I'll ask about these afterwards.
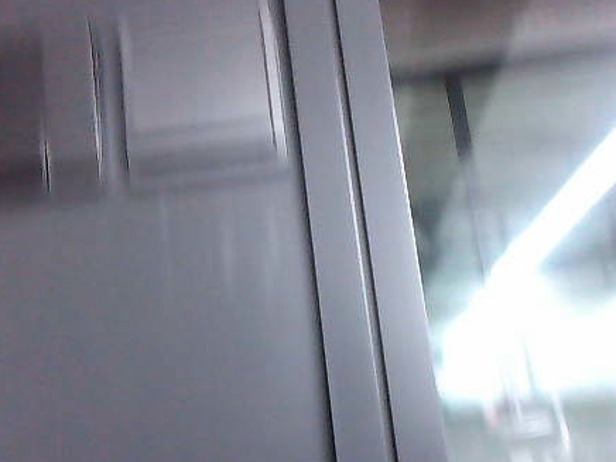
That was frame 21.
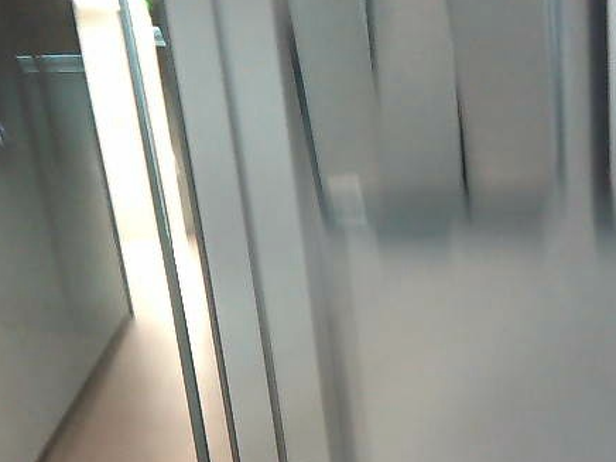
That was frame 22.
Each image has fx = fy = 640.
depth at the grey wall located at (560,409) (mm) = 220
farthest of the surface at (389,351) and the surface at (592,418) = surface at (389,351)
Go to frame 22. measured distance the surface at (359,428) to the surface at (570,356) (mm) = 95
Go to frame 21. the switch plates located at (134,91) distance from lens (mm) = 373
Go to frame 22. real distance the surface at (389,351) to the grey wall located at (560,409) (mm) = 66
